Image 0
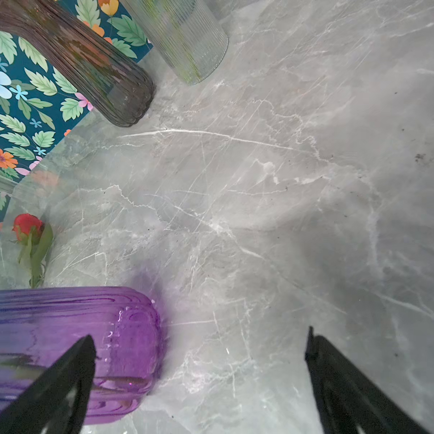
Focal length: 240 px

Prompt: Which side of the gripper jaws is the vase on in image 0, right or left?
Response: left

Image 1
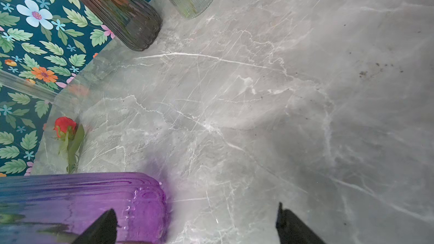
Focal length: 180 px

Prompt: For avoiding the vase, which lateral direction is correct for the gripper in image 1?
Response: right

